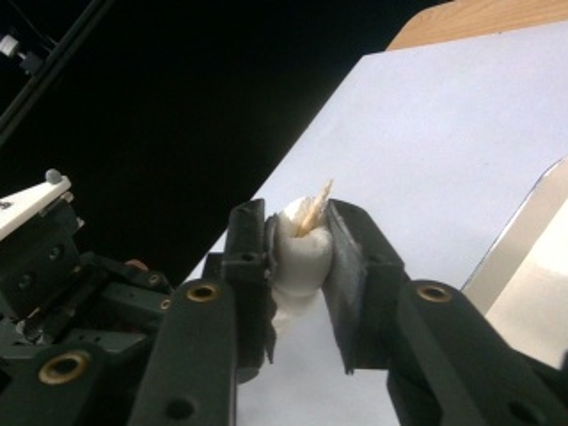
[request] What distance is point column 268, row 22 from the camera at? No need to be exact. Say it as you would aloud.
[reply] One hundred four centimetres
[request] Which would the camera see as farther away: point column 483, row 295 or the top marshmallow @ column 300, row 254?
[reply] Point column 483, row 295
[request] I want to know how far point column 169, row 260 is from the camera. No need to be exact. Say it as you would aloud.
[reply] One hundred ten centimetres
